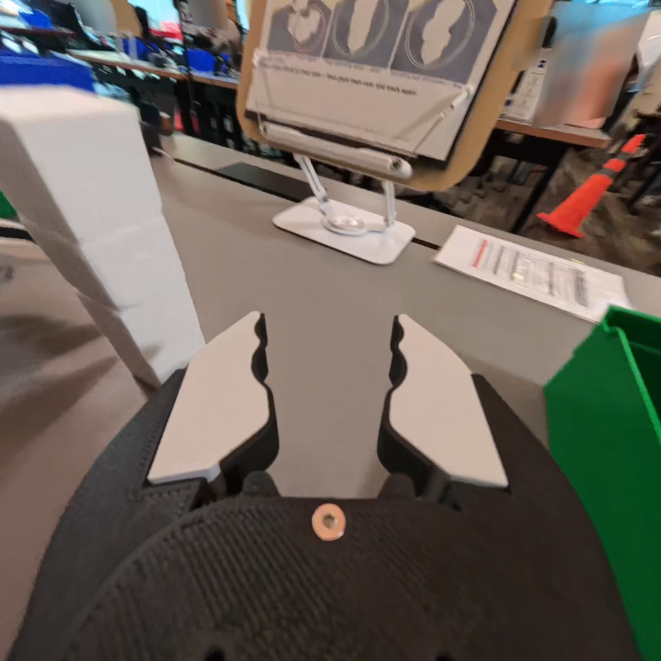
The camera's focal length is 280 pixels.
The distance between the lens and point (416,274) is 16.6 inches.
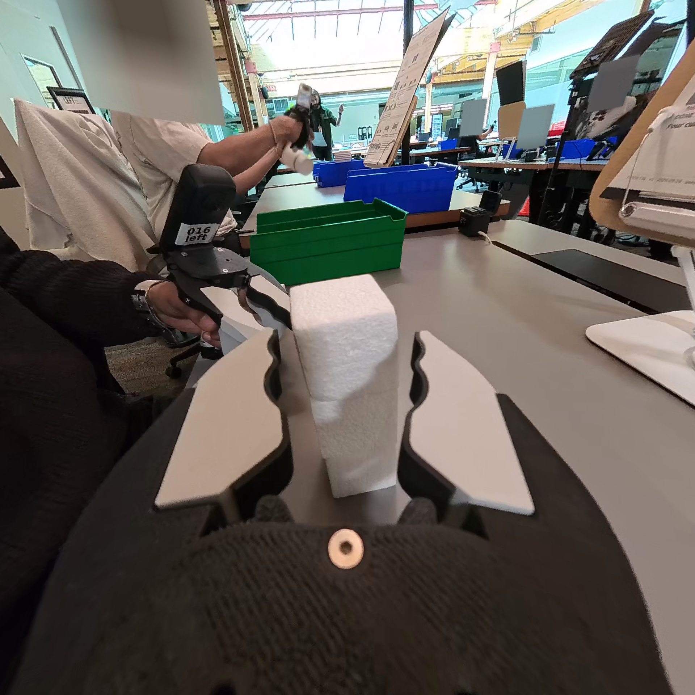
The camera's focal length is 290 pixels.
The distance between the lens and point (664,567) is 6.5 inches.
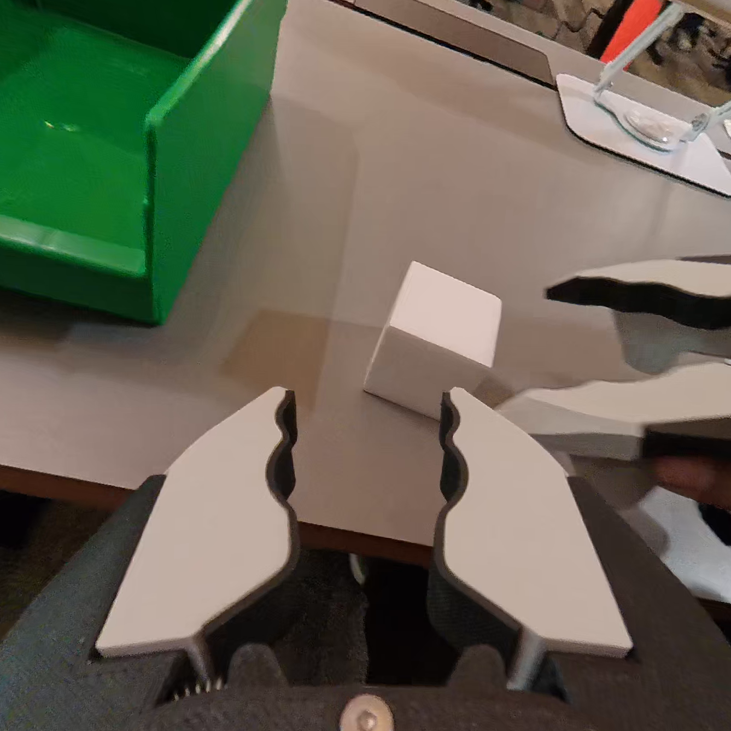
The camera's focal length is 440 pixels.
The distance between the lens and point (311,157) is 13.7 inches.
